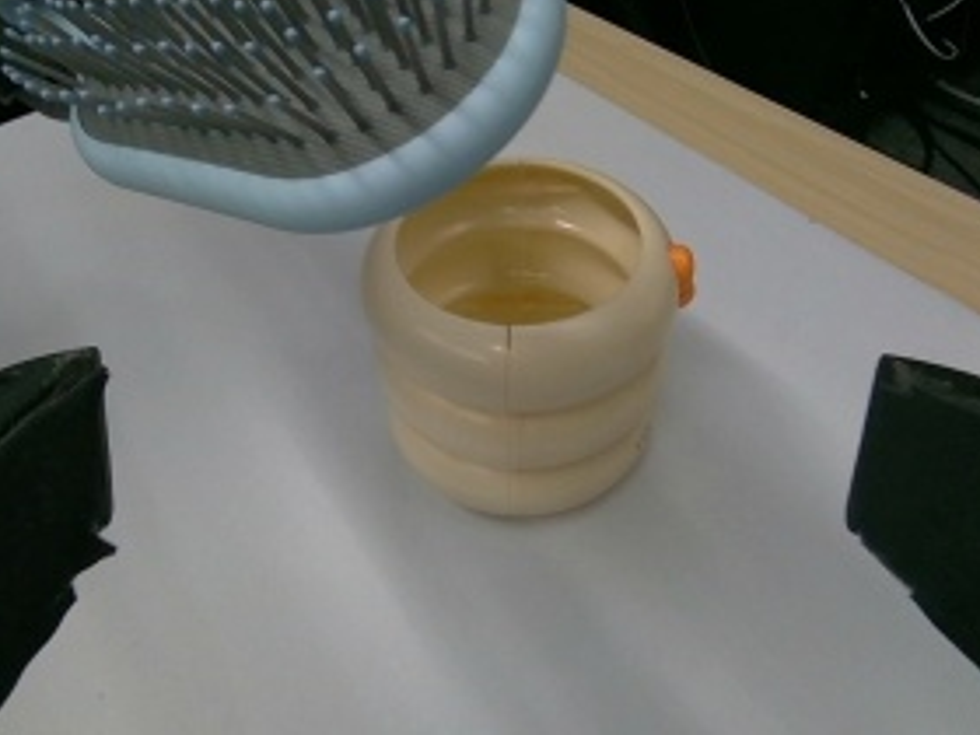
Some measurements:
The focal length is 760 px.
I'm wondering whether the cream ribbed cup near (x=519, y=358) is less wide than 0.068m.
no

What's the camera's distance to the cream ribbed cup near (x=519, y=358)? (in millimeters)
216mm

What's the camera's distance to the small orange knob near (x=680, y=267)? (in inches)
9.3in

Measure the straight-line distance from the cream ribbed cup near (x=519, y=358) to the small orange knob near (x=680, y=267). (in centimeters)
6.4cm

